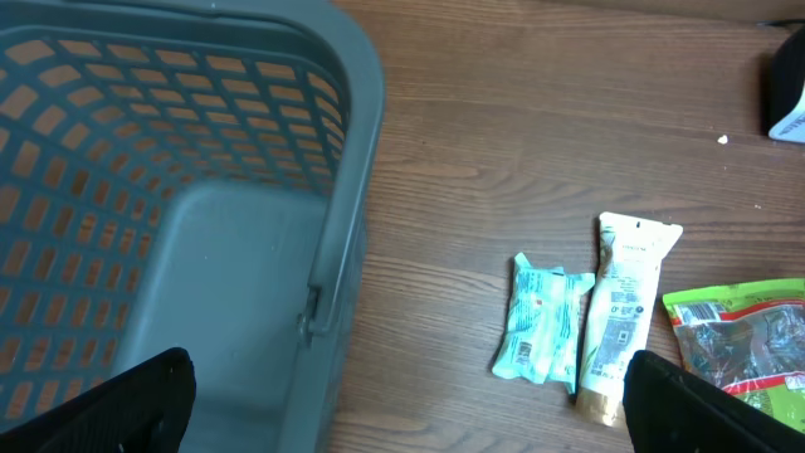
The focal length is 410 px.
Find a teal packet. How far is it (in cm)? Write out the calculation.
Location: (541, 340)
Opposite edges: (532, 382), (555, 268)
Span in the image = √((555 - 532)² + (382 - 268)²) = 116 px
Physical span ≈ 11.4 cm
Depth = focal length · physical span / span in the image = 410 · 11.4 / 116 = 40.3 cm
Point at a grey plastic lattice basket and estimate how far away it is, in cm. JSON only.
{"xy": [191, 108], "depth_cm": 32.0}
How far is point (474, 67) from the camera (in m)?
0.521
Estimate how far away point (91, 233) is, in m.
0.364
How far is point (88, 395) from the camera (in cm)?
6.9
